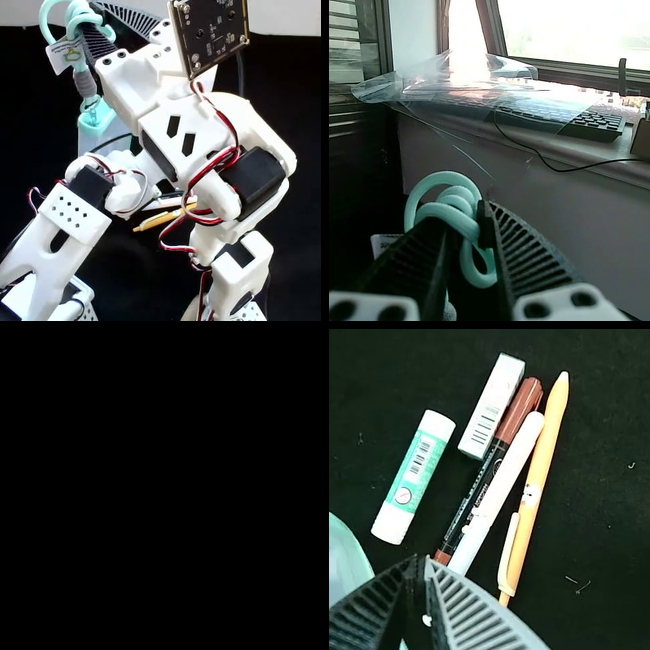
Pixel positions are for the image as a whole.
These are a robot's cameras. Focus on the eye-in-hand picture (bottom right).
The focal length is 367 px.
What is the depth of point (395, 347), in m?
0.25
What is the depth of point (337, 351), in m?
0.26
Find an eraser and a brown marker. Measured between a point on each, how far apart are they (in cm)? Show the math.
Eraser: pixel (492, 405), depth ~ 22.5 cm
Brown marker: pixel (495, 455), depth ~ 22.5 cm
Gap across the image ~ 3.0 cm
Depth gap = 22.5 - 22.5 = 0.0 cm
Straight-line distance = sqrt(gap across the image**2 + depth gap**2) = sqrt(3.0**2 + 0.0**2) = 3.0 cm
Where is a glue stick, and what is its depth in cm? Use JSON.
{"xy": [413, 476], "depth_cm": 22.4}
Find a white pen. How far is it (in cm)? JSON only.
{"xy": [508, 472], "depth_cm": 22.3}
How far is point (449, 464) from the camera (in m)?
0.24
